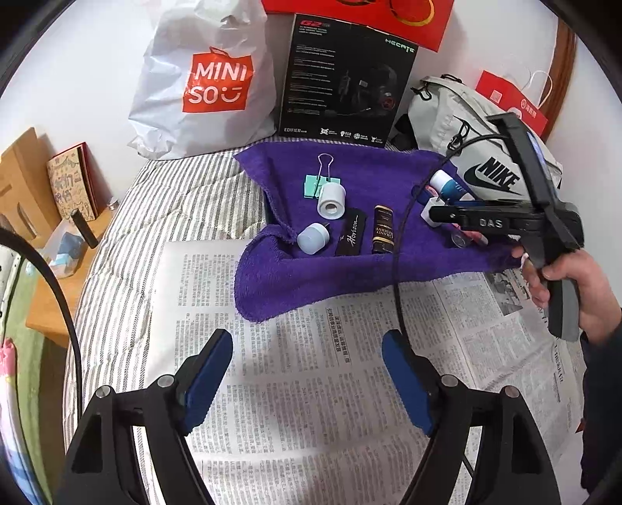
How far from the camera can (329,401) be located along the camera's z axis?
0.15 m

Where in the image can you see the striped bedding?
[167, 209]

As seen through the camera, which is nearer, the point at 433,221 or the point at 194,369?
the point at 194,369

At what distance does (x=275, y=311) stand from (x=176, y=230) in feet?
0.47

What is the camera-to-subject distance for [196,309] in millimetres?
177

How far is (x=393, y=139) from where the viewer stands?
1.432ft

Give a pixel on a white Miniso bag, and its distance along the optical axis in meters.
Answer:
(206, 77), 0.208 meters

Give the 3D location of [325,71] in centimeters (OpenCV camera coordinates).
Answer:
(3.0, -31.5, 28.2)

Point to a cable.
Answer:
(396, 252)

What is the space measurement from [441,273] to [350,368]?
142 millimetres

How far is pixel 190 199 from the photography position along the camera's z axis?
256 mm

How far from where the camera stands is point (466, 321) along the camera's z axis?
0.20 m

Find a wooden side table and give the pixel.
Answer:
(49,310)

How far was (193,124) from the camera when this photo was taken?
0.846ft

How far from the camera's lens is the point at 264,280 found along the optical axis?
0.557 feet

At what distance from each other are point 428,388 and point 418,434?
0.12 metres

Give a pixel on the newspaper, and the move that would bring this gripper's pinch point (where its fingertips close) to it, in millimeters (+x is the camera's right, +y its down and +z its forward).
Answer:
(311, 388), offset (3, 50, 25)

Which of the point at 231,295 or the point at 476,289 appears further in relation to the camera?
the point at 476,289

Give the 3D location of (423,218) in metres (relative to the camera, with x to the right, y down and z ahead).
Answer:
(0.154, -0.068, 0.285)

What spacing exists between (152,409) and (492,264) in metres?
0.35

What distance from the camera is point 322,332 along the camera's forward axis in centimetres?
18.4

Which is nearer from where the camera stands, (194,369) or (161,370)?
(194,369)
